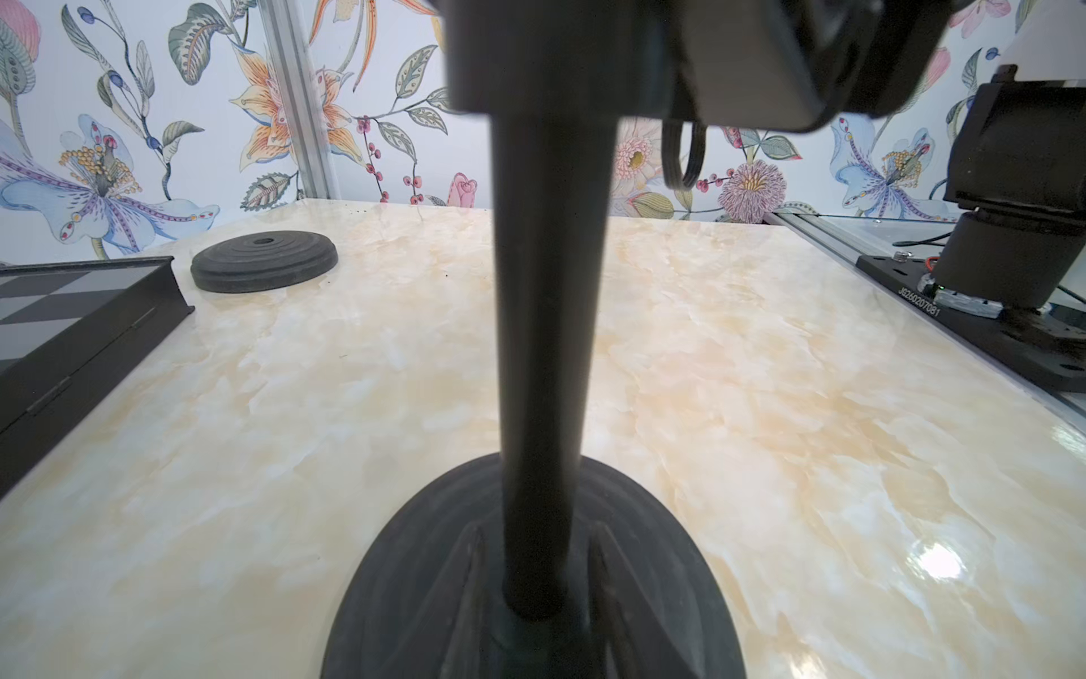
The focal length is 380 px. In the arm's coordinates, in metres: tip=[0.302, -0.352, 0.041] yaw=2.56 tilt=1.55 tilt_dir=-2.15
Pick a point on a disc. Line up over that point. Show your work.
Disc: pixel (266, 260)
Spot straight below the gripper: (536, 637)
Error right in the picture ≈ -0.226 m
Error up in the picture ≈ 0.246 m
Picture right, in the arm's axes = (cos(yaw), sin(yaw)) = (cos(2.56), sin(2.56)) = (-0.836, 0.549)
Picture up, in the arm's axes = (-sin(yaw), cos(yaw)) = (-0.549, -0.836)
Move = error right × picture right + error up × picture up = -0.226 × (-0.836, 0.549) + 0.246 × (-0.549, -0.836) = (0.054, -0.330) m
Goal = tip + move = (0.302, -0.352) + (0.054, -0.330) = (0.356, -0.682) m
Distance to move = √(0.054² + (-0.330)²) = 0.334 m
Lined up to begin with (within 0.02 m)? 0.334 ≥ 0.02, so no
